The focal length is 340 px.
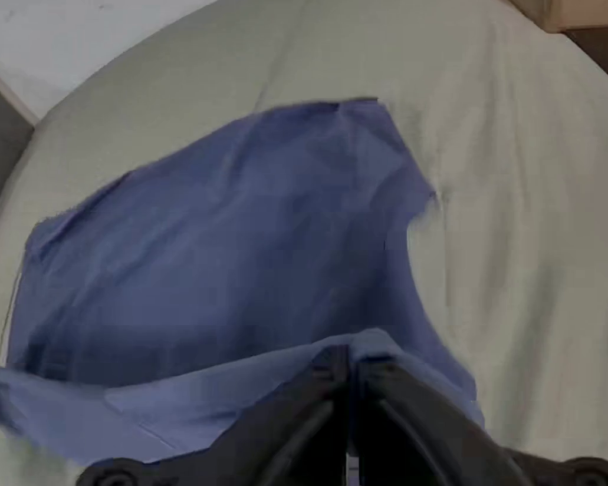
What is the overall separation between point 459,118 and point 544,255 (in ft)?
0.506

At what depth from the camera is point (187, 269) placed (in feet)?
1.029

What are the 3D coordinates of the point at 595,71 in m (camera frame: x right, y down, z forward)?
(0.318, -0.186, 0.237)

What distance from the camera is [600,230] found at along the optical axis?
185 millimetres

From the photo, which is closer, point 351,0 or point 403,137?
point 403,137

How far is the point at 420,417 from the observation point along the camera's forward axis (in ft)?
0.218

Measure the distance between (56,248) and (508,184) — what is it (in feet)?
1.900

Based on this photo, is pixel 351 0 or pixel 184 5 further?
pixel 184 5

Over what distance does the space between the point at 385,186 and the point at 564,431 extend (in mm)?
234

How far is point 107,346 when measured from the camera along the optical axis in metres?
0.309

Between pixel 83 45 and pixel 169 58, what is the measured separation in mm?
527

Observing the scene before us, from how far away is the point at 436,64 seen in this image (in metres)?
0.321

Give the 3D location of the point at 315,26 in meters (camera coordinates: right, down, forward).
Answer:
(0.009, -0.339, 0.454)

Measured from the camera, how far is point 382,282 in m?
0.241

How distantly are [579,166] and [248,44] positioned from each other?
0.522 m

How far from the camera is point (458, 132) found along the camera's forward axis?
271mm

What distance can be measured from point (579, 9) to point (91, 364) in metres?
0.710

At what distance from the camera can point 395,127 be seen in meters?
0.298

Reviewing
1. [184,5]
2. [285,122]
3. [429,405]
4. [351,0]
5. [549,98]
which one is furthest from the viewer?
[184,5]

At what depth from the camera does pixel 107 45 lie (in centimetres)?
83.4

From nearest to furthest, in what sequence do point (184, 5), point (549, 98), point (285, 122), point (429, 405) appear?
point (429, 405), point (549, 98), point (285, 122), point (184, 5)

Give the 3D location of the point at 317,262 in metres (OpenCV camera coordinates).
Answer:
(0.011, 0.016, 0.268)

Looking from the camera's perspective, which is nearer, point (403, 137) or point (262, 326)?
point (262, 326)
